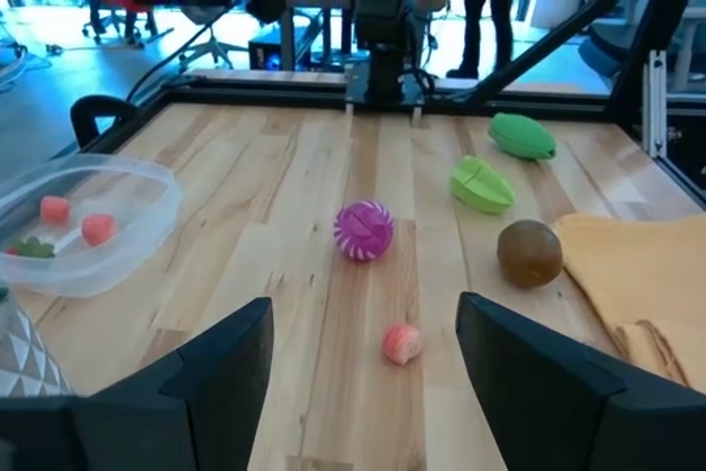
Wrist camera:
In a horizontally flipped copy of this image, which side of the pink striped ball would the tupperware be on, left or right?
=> Right.
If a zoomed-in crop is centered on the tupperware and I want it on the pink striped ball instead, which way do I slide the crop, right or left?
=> Right.
